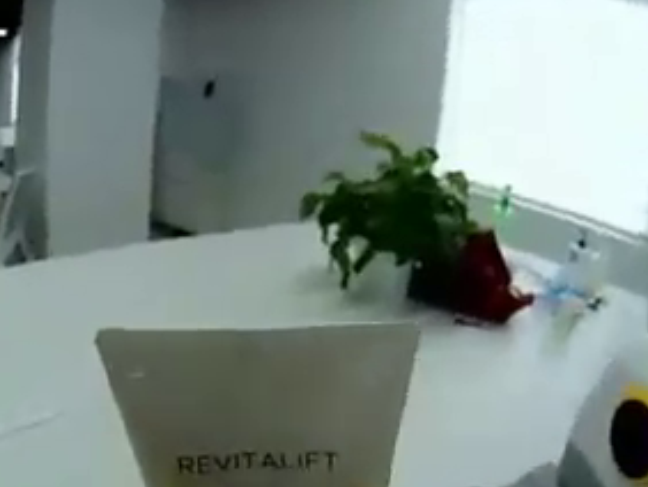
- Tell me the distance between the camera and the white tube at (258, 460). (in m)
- Approx. 0.08 m
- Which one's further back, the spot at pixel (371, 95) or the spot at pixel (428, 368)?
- The spot at pixel (371, 95)
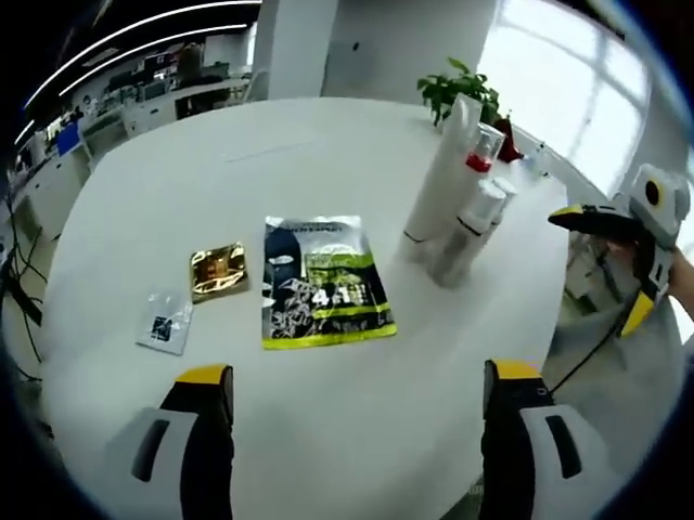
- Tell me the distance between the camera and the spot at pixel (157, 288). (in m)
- Approx. 0.18 m
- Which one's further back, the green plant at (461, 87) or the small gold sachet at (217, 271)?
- The green plant
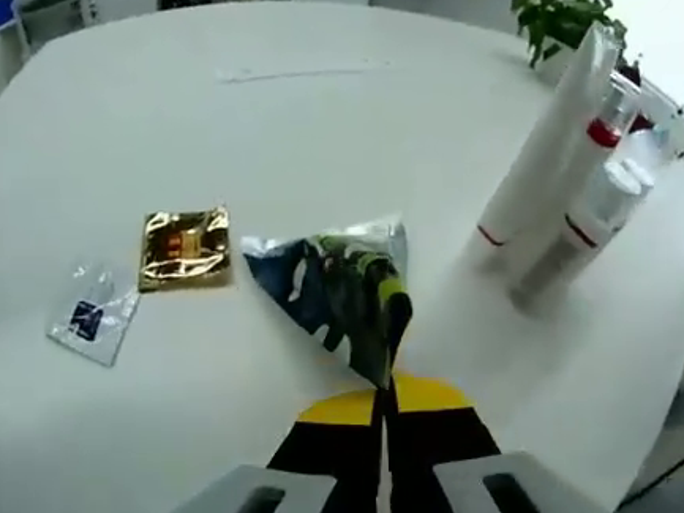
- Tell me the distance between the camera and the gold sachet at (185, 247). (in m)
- Approx. 0.21 m
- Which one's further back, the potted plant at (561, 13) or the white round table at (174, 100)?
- The potted plant
